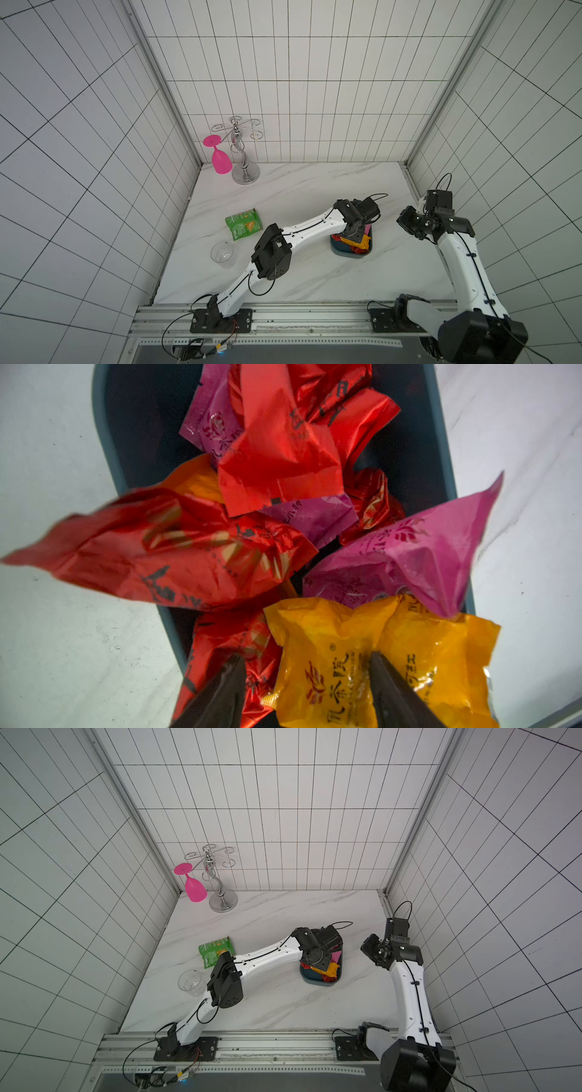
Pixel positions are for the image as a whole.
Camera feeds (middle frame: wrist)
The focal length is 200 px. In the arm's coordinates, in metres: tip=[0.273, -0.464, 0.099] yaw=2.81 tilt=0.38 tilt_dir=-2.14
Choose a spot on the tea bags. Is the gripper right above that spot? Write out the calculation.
Tea bags: at (277, 468)
Spot straight below the gripper: (288, 602)
Error right in the picture: about -0.009 m
Error up in the picture: about 0.081 m
Picture right, in the arm's axes = (cos(yaw), sin(yaw)) = (cos(2.81), sin(2.81)) = (-0.946, 0.326)
Picture up, in the arm's axes = (-sin(yaw), cos(yaw)) = (-0.326, -0.946)
Move = error right * picture right + error up * picture up = -0.009 * (-0.946, 0.326) + 0.081 * (-0.326, -0.946) = (-0.018, -0.080) m
Target = tip + move = (0.273, -0.464) + (-0.018, -0.080) = (0.255, -0.544) m
Distance to move = sqrt((-0.018)^2 + (-0.080)^2) = 0.082 m
Lined up (within 0.02 m)? 0.082 >= 0.02, so no
